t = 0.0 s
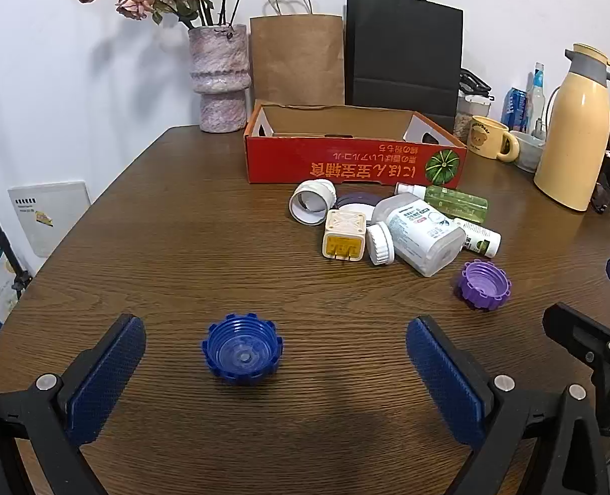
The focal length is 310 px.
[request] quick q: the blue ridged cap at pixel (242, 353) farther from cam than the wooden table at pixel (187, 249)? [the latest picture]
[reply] No
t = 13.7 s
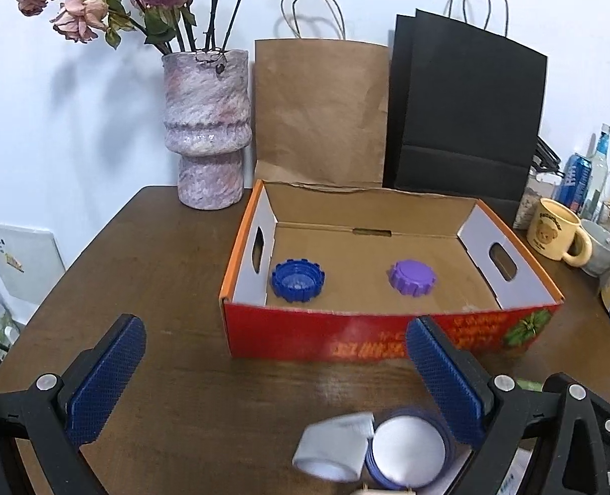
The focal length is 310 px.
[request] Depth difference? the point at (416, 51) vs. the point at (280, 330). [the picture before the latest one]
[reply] Depth difference is 12 inches.
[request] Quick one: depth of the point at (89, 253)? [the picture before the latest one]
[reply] 11 inches from the camera.
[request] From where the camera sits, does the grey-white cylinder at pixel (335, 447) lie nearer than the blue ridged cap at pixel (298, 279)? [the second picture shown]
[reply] Yes
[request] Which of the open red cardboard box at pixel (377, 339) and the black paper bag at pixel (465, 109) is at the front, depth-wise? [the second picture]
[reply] The open red cardboard box, I think.
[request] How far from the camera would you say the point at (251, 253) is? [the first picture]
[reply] 12 inches, roughly.
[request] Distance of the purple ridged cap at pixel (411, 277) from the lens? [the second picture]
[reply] That's 13 inches.
